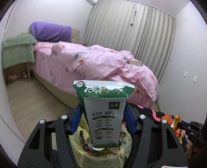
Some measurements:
Of the green-and-grey milk carton at (103,112) and the pink floral quilt at (77,59), which is a longer way from the camera?
Options: the green-and-grey milk carton | the pink floral quilt
-> the pink floral quilt
How far off is the yellow-lined trash bin at (124,141) from whoever took this picture?
Options: 67.2 centimeters | 12.3 centimeters | 21.6 centimeters | 38.1 centimeters
-> 21.6 centimeters
how far past the surface at (40,45) is the surface at (162,69), depth-wise
Options: 19.1 centimeters | 41.9 centimeters | 92.2 centimeters | 202.7 centimeters
-> 92.2 centimeters
Who's farther from the camera here, the purple pillow at (51,31) or the surface at (90,39)?
Options: the purple pillow at (51,31) | the surface at (90,39)
-> the surface at (90,39)
Does the surface at (167,81) sit beyond the 300 centimeters mark from the camera?
Options: No | Yes
-> No
